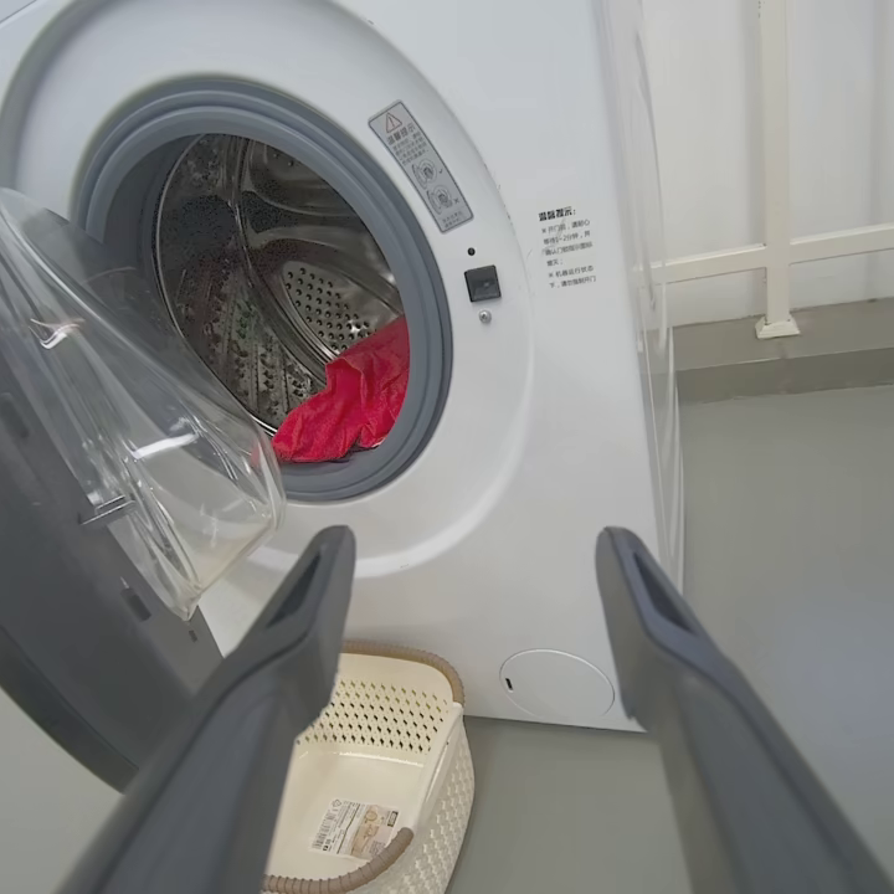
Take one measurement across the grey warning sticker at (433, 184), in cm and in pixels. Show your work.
Physical span ≈ 7.9 cm
Endpoints: (384, 111), (461, 224)
Span in pixels = √((461 − 384)² + (224 − 111)²) = 137 px
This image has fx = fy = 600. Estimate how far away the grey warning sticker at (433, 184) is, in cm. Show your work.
Depth = focal length × physical span / span in pixels = 600 × 7.9 / 137 = 34.6 cm
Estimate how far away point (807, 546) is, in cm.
71.3
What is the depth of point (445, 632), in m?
0.552
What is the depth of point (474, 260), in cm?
38.8
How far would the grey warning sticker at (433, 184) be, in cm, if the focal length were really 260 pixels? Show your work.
Depth = focal length × physical span / span in pixels = 260 × 7.9 / 137 = 15.0 cm
